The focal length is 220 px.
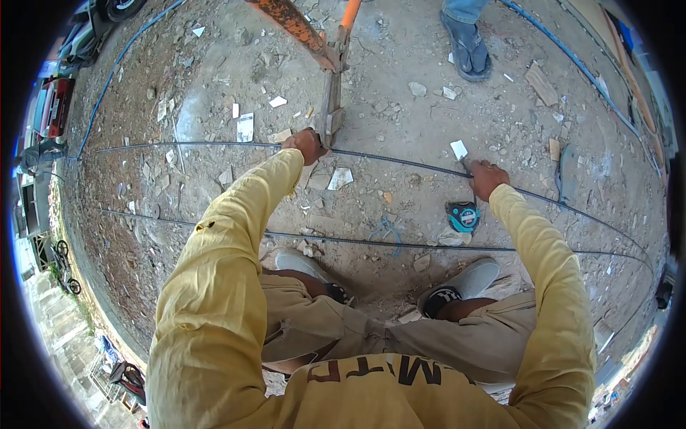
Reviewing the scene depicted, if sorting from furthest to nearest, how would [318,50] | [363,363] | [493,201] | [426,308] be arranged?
[426,308]
[493,201]
[318,50]
[363,363]

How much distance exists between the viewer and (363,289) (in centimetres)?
61.6

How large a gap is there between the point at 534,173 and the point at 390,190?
0.471 m

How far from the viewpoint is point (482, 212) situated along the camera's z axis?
524mm

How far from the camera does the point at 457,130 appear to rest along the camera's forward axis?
0.501 meters

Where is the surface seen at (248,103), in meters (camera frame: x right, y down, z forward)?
(-0.305, -0.321, 0.570)

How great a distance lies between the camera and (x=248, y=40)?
515mm

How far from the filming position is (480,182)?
1.381 ft

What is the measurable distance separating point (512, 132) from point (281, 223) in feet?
2.406

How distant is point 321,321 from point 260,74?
2.304 ft

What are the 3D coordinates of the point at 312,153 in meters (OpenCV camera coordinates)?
(-0.075, -0.117, 0.454)

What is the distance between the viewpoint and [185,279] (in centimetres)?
15.1

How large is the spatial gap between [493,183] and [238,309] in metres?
0.487

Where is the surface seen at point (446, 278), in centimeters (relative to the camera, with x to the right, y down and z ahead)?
(28.9, 20.6, 58.1)

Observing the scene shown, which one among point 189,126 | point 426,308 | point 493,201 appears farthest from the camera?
point 189,126

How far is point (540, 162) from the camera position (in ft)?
1.552

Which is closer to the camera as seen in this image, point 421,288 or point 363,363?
point 363,363

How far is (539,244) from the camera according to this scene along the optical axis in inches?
8.94

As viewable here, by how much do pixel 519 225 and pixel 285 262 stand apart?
56.7 centimetres

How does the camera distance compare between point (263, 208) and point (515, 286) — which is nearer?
point (263, 208)

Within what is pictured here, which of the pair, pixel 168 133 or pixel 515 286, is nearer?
pixel 515 286

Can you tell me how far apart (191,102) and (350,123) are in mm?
600

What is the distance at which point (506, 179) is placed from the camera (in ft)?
1.292
